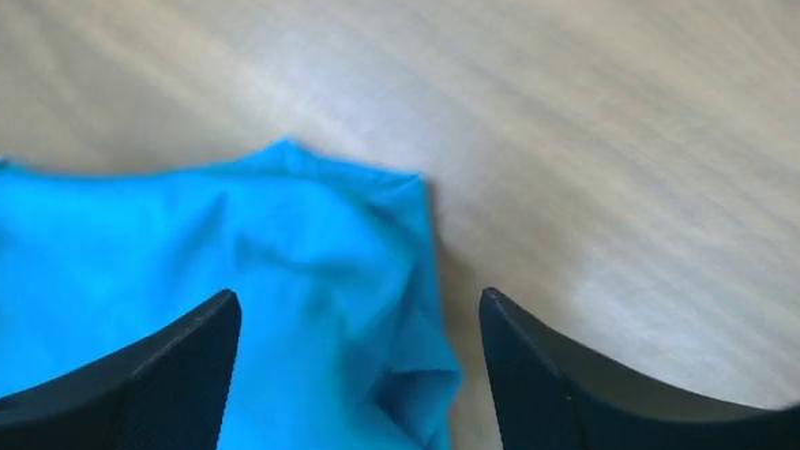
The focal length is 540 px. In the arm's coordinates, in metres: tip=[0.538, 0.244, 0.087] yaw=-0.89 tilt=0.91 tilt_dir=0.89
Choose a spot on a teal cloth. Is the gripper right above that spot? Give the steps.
Teal cloth: pixel (64, 267)
Where the gripper would land: (393, 285)
Error right in the picture: about -0.148 m
Error up in the picture: about 0.005 m
Picture right, in the arm's axes = (cos(yaw), sin(yaw)) = (cos(-0.89), sin(-0.89)) = (0.629, -0.777)
Picture up, in the arm's axes = (-sin(yaw), cos(yaw)) = (0.777, 0.629)
Move = error right * picture right + error up * picture up = -0.148 * (0.629, -0.777) + 0.005 * (0.777, 0.629) = (-0.089, 0.118) m
Goal = tip + move = (0.538, 0.244) + (-0.089, 0.118) = (0.449, 0.362) m
Distance to move = sqrt((-0.089)^2 + 0.118^2) = 0.148 m
Lined up (within 0.02 m)? 0.148 >= 0.02, so no
